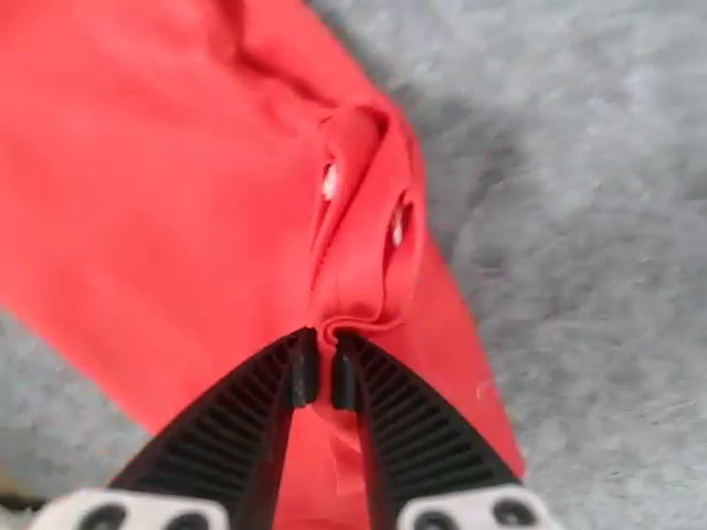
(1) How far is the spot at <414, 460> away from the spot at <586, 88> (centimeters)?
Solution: 11.4
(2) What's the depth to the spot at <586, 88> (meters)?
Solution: 0.141
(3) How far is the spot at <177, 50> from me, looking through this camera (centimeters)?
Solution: 13.4
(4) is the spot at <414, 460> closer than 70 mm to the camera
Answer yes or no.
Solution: No.
